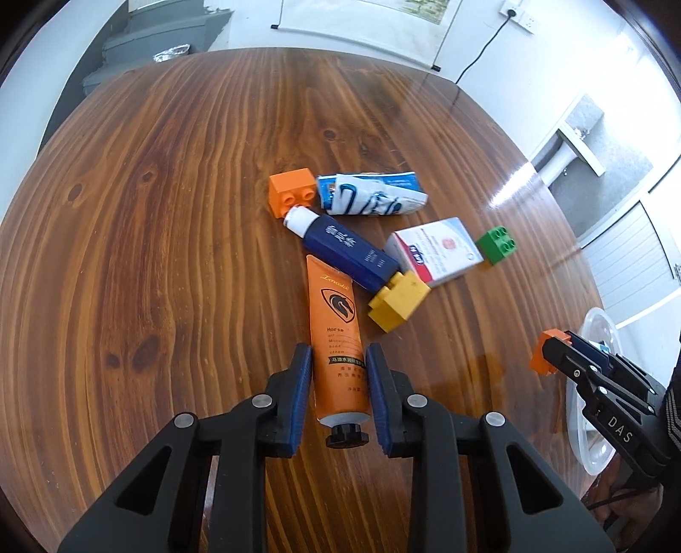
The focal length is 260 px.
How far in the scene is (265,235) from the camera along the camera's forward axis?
186 millimetres

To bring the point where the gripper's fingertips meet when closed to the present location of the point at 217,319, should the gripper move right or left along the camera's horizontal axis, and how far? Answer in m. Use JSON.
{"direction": "left", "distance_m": 0.075}

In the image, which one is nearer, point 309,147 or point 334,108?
point 309,147

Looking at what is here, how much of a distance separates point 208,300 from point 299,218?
8.4cm

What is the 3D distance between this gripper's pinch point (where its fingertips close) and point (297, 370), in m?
0.038

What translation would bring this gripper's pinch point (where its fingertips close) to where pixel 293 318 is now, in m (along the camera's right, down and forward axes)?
(-0.026, -0.013, 0.035)

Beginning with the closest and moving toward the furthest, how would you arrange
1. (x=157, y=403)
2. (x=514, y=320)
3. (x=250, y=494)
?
(x=250, y=494)
(x=157, y=403)
(x=514, y=320)

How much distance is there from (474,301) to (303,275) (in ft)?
0.476

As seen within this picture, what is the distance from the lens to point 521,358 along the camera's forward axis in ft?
0.621

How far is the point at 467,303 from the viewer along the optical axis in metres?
0.199

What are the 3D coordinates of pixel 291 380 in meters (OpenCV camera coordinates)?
(-0.016, 0.035, 0.089)

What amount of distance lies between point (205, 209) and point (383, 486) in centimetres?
23.9

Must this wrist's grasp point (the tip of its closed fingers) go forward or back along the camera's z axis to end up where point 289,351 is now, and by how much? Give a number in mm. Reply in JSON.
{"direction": "forward", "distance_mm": 26}

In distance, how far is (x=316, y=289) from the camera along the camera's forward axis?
0.445 feet

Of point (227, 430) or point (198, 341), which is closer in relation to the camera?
point (227, 430)

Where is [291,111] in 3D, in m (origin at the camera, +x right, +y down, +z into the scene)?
(-0.053, -0.212, 0.267)

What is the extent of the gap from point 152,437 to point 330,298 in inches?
5.66

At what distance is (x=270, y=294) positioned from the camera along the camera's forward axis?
0.555 feet

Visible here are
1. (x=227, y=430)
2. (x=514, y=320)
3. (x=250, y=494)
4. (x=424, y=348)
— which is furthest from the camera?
(x=514, y=320)

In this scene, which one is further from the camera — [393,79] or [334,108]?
[393,79]

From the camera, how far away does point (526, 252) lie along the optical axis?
0.252m

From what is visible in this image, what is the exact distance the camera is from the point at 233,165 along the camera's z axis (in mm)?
211

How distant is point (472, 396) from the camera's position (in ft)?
0.546

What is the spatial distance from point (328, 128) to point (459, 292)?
8.86 inches

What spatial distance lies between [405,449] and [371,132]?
0.314 m

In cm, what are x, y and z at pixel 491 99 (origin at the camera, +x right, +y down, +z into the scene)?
(70.0, -82.7, 79.3)

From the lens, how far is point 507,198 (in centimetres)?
29.1
